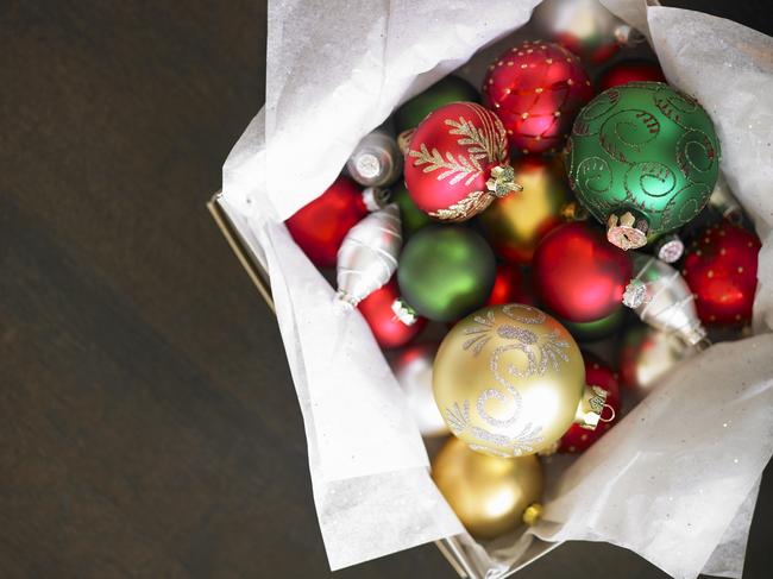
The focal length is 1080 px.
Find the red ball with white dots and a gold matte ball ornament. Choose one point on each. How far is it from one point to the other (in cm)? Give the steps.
Red ball with white dots: pixel (536, 94), depth ≈ 60.2 cm
Gold matte ball ornament: pixel (513, 382), depth ≈ 57.6 cm
Offset across the image ≈ 15.9 cm
Depth offset = 60.2 - 57.6 = 2.6 cm
Total distance = sqrt(offset across the image^2 + depth offset^2) = sqrt(15.9^2 + 2.6^2) = 16.1 cm
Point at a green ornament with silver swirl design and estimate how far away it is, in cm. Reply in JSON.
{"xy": [642, 161], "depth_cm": 56.6}
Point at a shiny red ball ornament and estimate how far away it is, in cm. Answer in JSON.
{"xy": [458, 162], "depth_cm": 57.9}
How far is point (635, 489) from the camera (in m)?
0.605
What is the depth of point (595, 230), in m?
0.604
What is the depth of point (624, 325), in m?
0.662
